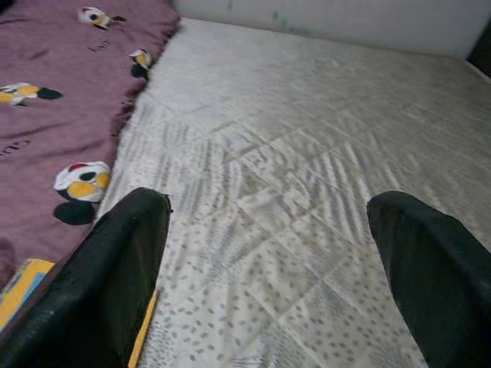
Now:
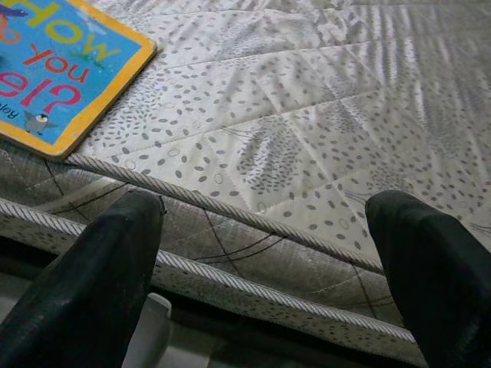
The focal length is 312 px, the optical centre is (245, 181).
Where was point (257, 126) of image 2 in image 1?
[261, 345]
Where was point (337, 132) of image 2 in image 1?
[330, 321]
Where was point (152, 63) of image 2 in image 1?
[157, 308]
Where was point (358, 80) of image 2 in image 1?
[332, 249]
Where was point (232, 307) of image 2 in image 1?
out of view
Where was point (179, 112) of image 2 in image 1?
[193, 358]
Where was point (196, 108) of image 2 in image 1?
[205, 347]
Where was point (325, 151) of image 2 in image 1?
[325, 350]
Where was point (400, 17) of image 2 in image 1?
[348, 158]
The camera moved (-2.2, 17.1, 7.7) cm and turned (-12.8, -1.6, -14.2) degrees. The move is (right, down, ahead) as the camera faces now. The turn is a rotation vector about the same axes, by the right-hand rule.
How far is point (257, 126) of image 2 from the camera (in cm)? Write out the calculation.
In image 1: (261, 345)
Lens distortion: small
Without the rotation = (261, 345) rotated by (12.8, 1.6, 14.2) degrees = (239, 265)
Disparity in y = 265 − 126 = 139 px
Pixels from centre = 265 − 181 = 84 px
Depth = (focal length × move down − pixels from centre × move ahead) / disparity = (312 × 17.1 − 84 × 7.7) / 139 = (5335.2 − 646.8) / 139 = 4688.4 / 139 = 33.7 cm
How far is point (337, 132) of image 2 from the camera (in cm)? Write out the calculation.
In image 1: (330, 321)
Lens distortion: small
Without the rotation = (330, 321) rotated by (12.8, 1.6, 14.2) degrees = (306, 261)
Disparity in y = 261 − 132 = 129 px
Pixels from centre = 261 − 181 = 80 px
Depth = (focal length × move down − pixels from centre × move ahead) / disparity = (312 × 17.1 − 80 × 7.7) / 129 = (5335.2 − 616) / 129 = 4719.2 / 129 = 36.6 cm
